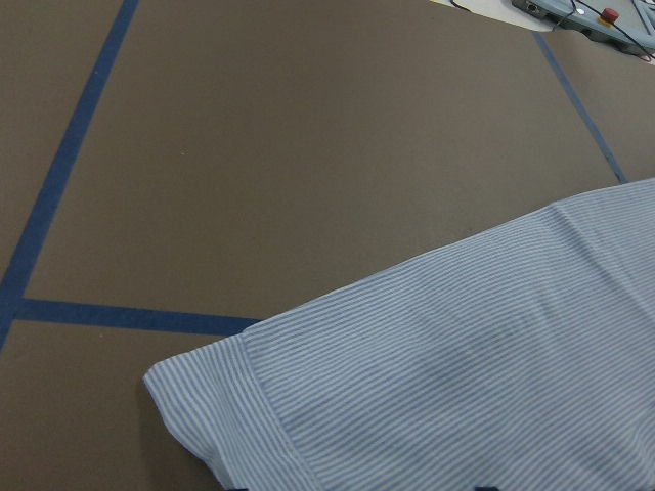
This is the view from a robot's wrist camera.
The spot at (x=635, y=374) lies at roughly 264 mm from the camera.
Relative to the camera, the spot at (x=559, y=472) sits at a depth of 214 mm.
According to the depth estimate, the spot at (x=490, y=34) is 483 mm from the camera.
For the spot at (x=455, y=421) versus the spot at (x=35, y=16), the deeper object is the spot at (x=35, y=16).
